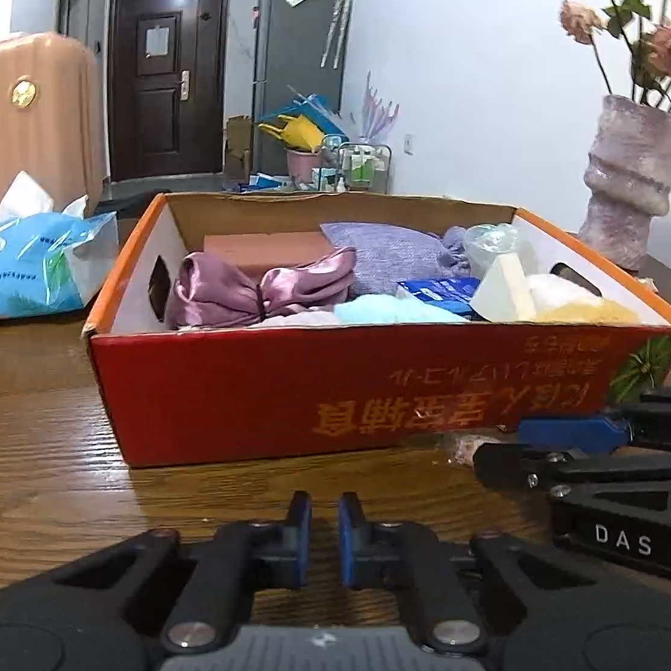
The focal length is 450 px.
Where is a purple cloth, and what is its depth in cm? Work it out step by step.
Position in the image: (212, 291)
Edge pixels: (173, 290), (350, 286)
Size in pixels = sqrt((350 - 173)^2 + (290 - 286)^2) = 177 px
Physical size ≈ 10.4 cm
Depth = focal length * physical size / size in pixels = 450 * 10.4 / 177 = 26.4 cm
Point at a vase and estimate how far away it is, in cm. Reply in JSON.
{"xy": [629, 176], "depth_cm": 44.6}
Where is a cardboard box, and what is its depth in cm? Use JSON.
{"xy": [212, 395], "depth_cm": 17.3}
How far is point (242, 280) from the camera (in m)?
0.258
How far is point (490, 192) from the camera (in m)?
1.172
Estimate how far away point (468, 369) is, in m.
0.191
